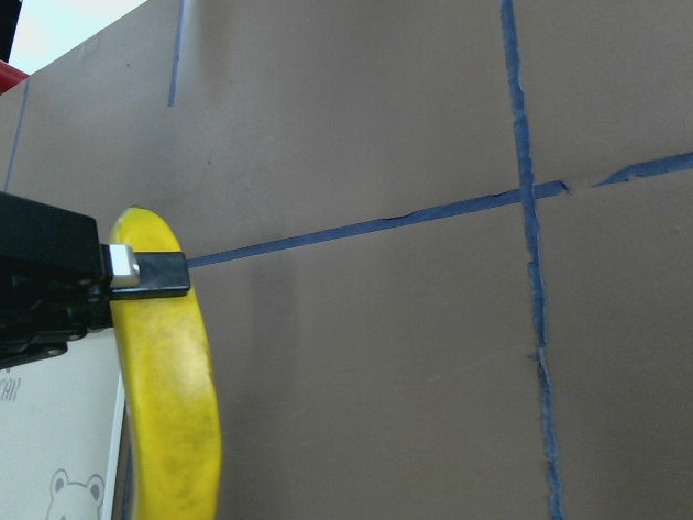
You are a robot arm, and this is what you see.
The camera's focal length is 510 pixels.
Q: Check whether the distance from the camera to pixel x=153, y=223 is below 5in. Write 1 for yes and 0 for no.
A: 0
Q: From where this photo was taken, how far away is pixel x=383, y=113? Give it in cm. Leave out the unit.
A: 43.3
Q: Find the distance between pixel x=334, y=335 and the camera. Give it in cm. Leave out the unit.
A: 40.9
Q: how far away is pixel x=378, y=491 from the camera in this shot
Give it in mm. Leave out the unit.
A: 359
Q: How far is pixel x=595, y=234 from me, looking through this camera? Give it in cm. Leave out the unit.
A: 32.0
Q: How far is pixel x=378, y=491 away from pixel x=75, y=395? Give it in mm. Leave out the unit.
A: 398
